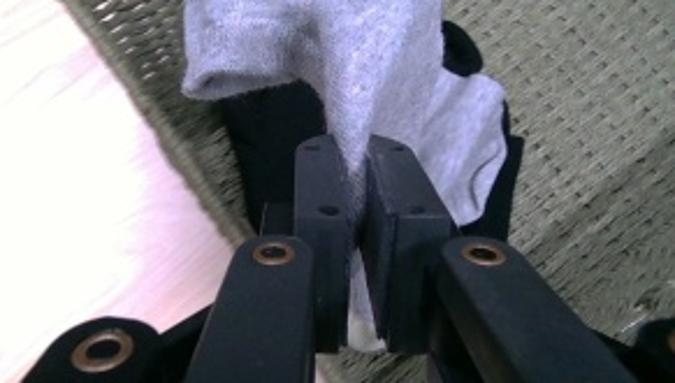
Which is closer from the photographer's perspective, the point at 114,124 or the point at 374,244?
the point at 374,244

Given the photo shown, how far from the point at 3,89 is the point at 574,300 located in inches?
14.67

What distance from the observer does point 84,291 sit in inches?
11.23

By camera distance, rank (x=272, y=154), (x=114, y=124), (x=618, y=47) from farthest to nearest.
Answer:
(x=618, y=47)
(x=114, y=124)
(x=272, y=154)

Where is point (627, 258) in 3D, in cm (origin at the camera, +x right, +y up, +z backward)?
(17.3, -4.0, -30.9)

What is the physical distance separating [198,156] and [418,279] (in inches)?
9.38

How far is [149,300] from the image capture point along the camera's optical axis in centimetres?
28.7

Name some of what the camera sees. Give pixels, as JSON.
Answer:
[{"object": "grey sock", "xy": [323, 15]}]

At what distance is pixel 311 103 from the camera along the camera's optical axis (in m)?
0.303

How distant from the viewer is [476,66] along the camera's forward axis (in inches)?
11.26

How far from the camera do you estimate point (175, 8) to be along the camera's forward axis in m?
0.252

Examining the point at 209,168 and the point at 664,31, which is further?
the point at 664,31

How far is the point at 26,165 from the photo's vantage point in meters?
0.298

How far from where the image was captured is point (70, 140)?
0.303 metres

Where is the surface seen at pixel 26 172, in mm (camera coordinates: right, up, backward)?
(-190, 11, -297)

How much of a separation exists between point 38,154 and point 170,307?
126mm

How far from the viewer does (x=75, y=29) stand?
0.319 meters

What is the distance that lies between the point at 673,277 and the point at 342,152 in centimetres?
20.7
